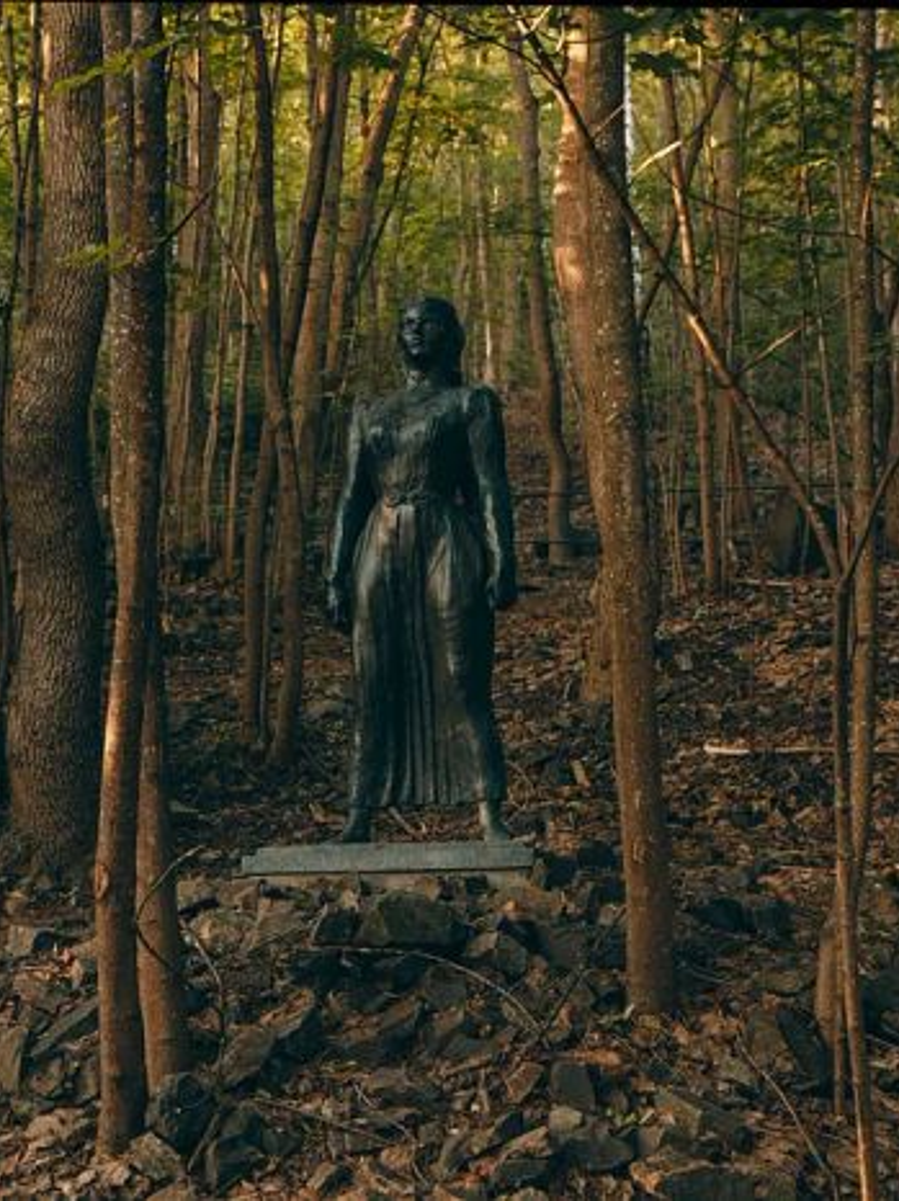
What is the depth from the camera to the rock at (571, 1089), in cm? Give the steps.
Edges: (574, 1059), (574, 1109)
Real size parallel to the image plane ~ 15.7 cm
Size in the image = 1109 - 1059 = 50 px
Focal length ~ 1430 px
Distance from the camera = focal length * real size / size in the image = 1430 * 15.7 / 50 = 449.0 cm
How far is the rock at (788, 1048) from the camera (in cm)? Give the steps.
Edges: (752, 1007), (831, 1086)
Real size parallel to the image plane ~ 36.2 cm
Size in the image = sqrt((831 - 752)**2 + (1086 - 1007)**2) = 112 px
Distance from the camera = focal length * real size / size in the image = 1430 * 36.2 / 112 = 462.2 cm
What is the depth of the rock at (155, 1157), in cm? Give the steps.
Edges: (131, 1144), (182, 1179)
Real size parallel to the image plane ~ 18.7 cm
Size in the image = sqrt((182 - 131)**2 + (1179 - 1144)**2) = 62 px
Distance from the camera = focal length * real size / size in the image = 1430 * 18.7 / 62 = 431.3 cm
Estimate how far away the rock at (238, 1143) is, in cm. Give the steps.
Edges: (254, 1108), (217, 1191)
Real size parallel to the image plane ~ 27.8 cm
Size in the image = sqrt((254 - 217)**2 + (1191 - 1108)**2) = 91 px
Distance from the camera = focal length * real size / size in the image = 1430 * 27.8 / 91 = 436.9 cm
